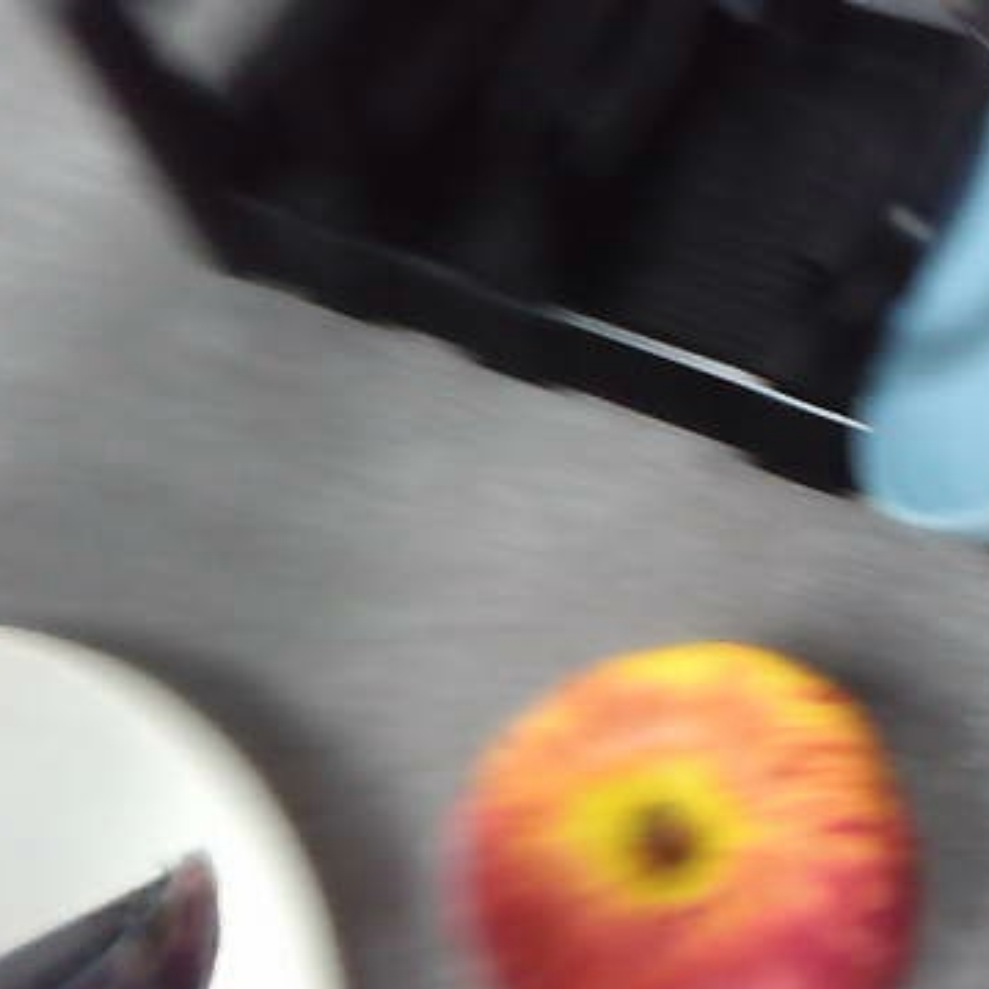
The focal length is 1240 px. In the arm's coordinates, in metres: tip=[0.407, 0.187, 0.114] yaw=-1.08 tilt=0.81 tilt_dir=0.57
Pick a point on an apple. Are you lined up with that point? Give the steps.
Apple: at (690, 888)
Going straight down, the gripper lands at: (671, 958)
Offset right in the picture ≈ 0.002 m
Offset up in the picture ≈ 0.009 m
Picture right, in the arm's axes = (cos(yaw), sin(yaw)) = (cos(-1.08), sin(-1.08)) = (0.471, -0.882)
Picture up, in the arm's axes = (-sin(yaw), cos(yaw)) = (0.882, 0.471)
Move = offset right × picture right + offset up × picture up = 0.002 × (0.471, -0.882) + 0.009 × (0.882, 0.471) = (0.009, 0.002) m
Target = tip + move = (0.407, 0.187) + (0.009, 0.002) = (0.416, 0.189) m
Length of the move = √(0.009² + 0.002²) = 0.009 m
Lined up (within 0.02 m)? 0.009 < 0.02, so yes
